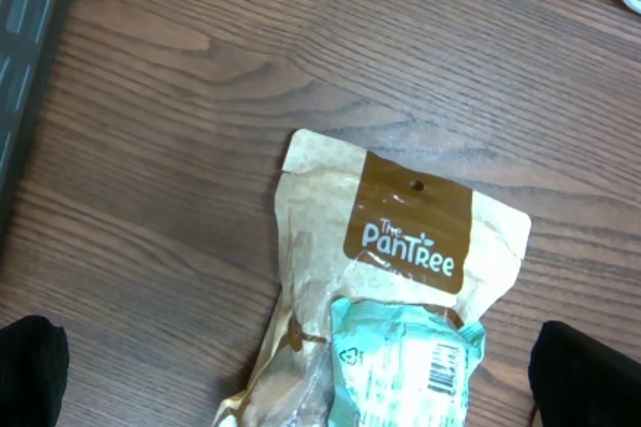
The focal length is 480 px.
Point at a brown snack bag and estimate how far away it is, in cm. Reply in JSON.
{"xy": [393, 236], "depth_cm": 25.7}
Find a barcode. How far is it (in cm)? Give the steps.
Pixel: (445, 357)
Opposite edges: (439, 393), (449, 345)
Size in the image = sqrt((449 - 439)^2 + (393 - 345)^2) = 49 px
Physical size: about 2.3 cm
Distance = focal length * physical size / size in the image = 480 * 2.3 / 49 = 22.5 cm
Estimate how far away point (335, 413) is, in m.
0.247
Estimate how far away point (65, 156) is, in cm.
29.0
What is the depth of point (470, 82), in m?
0.287
